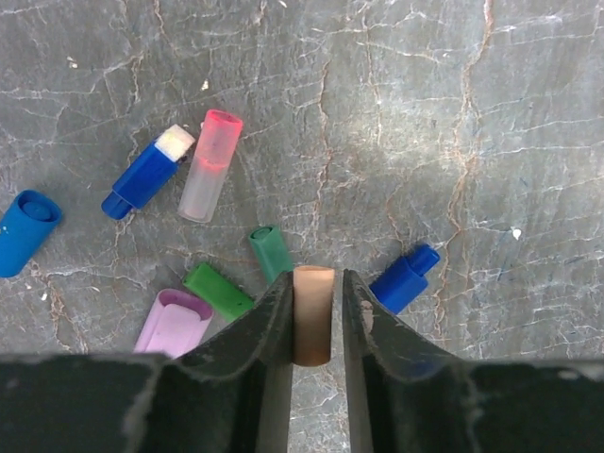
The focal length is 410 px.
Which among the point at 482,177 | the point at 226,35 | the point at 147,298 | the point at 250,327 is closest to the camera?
the point at 250,327

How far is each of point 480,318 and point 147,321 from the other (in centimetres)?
14.8

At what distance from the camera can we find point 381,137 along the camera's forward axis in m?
0.148

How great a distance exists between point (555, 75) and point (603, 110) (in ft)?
0.084

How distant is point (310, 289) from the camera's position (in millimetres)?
127

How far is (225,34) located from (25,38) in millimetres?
62

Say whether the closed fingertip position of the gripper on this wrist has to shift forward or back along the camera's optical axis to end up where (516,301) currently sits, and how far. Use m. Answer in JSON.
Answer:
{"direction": "forward", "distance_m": 0.033}

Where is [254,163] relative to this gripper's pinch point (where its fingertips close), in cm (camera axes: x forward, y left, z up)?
(0.3, 2.4, 4.2)

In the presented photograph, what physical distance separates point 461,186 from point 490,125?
2.5 cm

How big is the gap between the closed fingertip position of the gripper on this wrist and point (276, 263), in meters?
0.021

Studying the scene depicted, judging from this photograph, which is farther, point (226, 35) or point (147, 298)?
point (147, 298)

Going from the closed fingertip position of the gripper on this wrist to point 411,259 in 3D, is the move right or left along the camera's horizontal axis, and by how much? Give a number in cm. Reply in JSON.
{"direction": "right", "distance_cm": 3.8}

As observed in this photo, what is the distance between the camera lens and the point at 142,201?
145mm

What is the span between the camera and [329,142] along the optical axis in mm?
149

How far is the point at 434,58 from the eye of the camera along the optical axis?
0.137 meters

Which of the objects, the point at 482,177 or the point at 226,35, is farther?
the point at 482,177

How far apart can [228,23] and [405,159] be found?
0.077 metres

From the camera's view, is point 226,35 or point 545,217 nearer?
point 226,35

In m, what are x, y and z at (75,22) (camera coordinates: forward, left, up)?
(0.131, 0.071, 0.064)

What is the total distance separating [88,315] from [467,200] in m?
0.167

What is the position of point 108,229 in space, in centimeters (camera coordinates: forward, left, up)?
(16.2, 7.5, -0.1)

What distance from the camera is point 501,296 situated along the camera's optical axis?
18.1cm

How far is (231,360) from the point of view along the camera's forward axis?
0.075 m

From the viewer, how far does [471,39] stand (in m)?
0.134

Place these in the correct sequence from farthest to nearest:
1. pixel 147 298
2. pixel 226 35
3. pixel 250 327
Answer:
pixel 147 298 > pixel 226 35 > pixel 250 327

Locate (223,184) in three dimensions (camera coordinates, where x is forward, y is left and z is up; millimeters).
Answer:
(148, 28, 15)

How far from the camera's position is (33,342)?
0.609 ft
